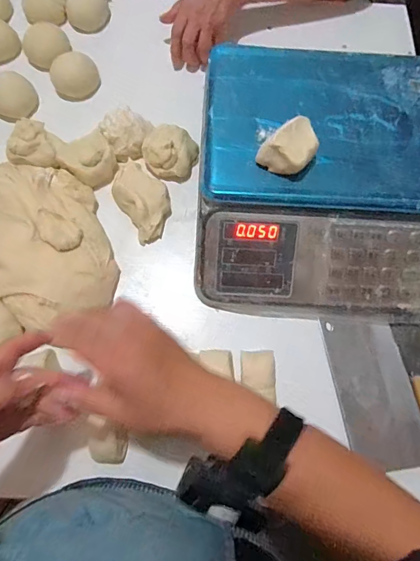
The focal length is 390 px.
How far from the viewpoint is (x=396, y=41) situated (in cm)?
67.2

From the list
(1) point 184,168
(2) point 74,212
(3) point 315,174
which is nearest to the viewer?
(3) point 315,174

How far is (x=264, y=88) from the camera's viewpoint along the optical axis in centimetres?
49.5

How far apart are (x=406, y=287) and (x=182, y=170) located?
13.40 inches

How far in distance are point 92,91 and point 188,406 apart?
0.54m

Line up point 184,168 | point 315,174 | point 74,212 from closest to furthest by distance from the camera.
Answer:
point 315,174
point 74,212
point 184,168

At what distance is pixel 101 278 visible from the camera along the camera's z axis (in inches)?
19.71

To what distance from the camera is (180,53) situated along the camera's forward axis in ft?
1.97

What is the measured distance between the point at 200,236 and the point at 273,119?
17.8 centimetres

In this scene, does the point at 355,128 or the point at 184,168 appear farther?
the point at 184,168

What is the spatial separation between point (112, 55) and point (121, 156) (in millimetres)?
263

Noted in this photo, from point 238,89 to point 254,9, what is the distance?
0.25 m

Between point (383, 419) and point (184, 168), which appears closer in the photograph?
point (383, 419)

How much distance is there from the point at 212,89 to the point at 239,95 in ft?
0.12

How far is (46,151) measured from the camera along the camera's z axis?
0.55 m

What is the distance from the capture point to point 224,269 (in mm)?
498

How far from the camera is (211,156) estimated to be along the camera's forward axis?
476mm

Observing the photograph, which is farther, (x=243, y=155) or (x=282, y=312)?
(x=282, y=312)

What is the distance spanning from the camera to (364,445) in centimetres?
49.8

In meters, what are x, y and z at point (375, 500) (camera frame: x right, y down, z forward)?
(0.135, 0.177, 0.341)

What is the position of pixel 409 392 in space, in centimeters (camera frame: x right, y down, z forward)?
(25.0, 13.8, 51.3)

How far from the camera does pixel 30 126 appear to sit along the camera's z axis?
1.792ft

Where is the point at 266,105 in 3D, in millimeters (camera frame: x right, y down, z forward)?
(73, -226, 491)
